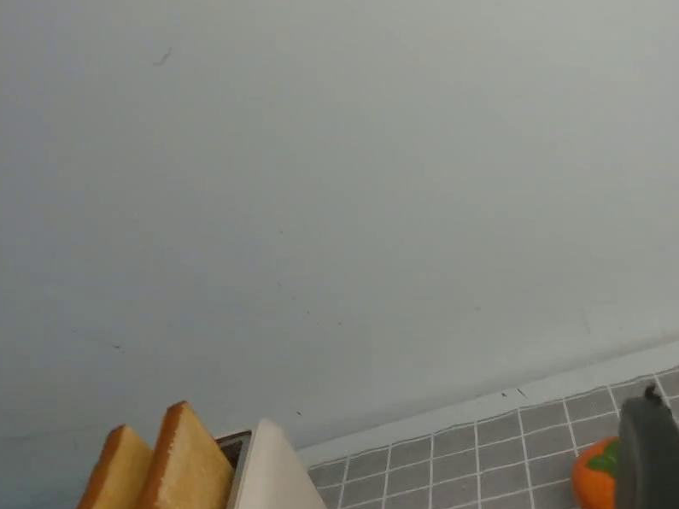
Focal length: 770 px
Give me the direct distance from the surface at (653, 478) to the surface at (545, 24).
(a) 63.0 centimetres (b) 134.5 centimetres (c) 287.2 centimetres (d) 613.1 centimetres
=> a
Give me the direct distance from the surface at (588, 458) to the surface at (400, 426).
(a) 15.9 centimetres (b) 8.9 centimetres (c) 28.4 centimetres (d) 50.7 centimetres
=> c
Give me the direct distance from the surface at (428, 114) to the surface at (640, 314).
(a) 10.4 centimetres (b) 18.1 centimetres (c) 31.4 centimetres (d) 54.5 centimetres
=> c
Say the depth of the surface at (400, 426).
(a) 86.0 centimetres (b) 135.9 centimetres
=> a
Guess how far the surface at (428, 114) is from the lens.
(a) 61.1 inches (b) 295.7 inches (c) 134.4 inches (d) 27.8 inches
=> d
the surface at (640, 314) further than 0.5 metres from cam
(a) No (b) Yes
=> b
